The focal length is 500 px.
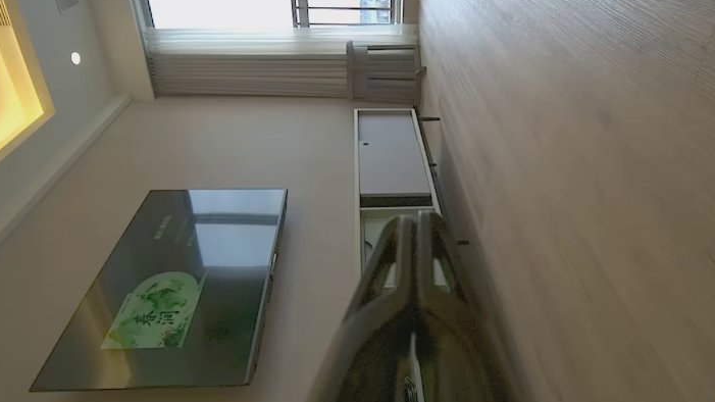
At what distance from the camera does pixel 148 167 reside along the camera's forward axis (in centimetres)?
322.2

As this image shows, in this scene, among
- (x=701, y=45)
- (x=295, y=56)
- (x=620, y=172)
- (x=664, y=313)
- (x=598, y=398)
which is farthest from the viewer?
(x=295, y=56)

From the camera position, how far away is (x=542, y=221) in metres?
1.347

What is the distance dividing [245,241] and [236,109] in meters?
1.609

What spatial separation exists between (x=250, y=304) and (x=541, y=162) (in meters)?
1.339

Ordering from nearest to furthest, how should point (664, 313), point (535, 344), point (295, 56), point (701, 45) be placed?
point (701, 45)
point (664, 313)
point (535, 344)
point (295, 56)

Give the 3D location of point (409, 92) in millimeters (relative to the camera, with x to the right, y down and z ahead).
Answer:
(371, -769, 3499)

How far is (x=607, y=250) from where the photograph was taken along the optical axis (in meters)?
0.981

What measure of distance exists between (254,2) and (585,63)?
3.542 meters

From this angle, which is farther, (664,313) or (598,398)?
(598,398)

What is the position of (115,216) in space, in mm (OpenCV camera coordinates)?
(-1278, 76, 2846)

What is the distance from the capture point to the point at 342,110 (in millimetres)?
3583

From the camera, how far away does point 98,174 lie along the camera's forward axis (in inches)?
125.58

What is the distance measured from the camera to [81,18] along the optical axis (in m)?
3.686

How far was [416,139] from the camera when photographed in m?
2.455

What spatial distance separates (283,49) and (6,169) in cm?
182.6

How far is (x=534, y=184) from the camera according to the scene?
1.377 m

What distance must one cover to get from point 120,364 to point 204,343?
0.283 meters

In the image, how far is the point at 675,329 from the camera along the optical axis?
2.526ft

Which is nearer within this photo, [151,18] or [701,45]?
[701,45]

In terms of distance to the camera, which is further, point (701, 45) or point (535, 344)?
point (535, 344)

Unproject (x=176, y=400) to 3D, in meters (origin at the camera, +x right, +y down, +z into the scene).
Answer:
(-0.629, 0.699, 1.929)

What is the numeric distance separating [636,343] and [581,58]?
1.911 ft
